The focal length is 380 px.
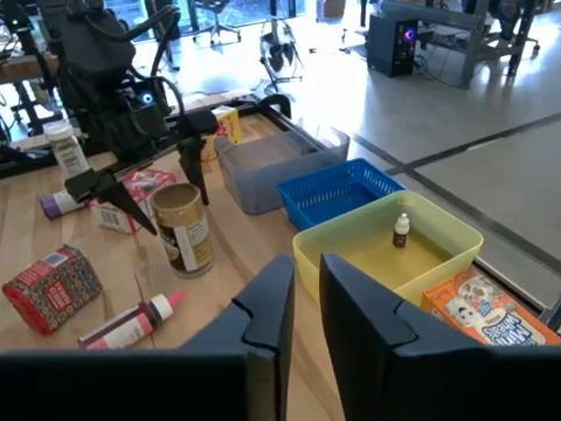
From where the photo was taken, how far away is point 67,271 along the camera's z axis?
0.425 meters

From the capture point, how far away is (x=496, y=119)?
261.1 centimetres

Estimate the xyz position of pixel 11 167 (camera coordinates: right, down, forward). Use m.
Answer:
(-0.528, -0.083, 0.732)

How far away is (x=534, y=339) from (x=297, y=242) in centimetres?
24.4

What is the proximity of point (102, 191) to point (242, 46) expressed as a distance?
4231 millimetres

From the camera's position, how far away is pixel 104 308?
45.3cm

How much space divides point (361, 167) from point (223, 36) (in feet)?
14.161

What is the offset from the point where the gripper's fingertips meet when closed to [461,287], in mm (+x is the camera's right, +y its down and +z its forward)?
(176, 60, 281)

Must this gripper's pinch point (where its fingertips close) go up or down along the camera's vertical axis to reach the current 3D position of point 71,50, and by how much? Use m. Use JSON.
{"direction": "up", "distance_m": 0.163}

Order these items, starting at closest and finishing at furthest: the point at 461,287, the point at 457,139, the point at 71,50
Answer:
the point at 71,50 → the point at 461,287 → the point at 457,139

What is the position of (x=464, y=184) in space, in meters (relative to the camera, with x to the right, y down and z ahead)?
(0.986, -0.141, 2.041)

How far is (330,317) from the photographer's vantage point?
0.095 meters

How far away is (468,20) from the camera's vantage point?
290.2 centimetres

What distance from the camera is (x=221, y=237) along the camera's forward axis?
0.544 metres

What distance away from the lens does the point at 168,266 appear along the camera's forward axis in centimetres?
50.7

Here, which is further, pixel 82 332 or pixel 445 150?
pixel 445 150

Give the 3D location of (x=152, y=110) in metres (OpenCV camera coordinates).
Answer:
(-0.131, -0.102, 0.387)

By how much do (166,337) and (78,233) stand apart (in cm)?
26.4

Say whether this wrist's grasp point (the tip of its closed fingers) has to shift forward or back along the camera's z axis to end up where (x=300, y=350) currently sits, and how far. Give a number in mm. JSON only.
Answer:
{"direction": "forward", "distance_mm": 282}

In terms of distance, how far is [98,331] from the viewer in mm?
384

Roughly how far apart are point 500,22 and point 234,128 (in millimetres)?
3603

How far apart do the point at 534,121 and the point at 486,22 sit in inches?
45.48

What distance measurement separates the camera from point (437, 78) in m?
3.307

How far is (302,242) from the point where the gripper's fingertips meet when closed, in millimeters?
331

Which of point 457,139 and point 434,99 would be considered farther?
point 434,99

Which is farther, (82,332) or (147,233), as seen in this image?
(147,233)

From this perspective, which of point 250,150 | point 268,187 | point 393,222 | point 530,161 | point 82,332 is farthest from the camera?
point 530,161
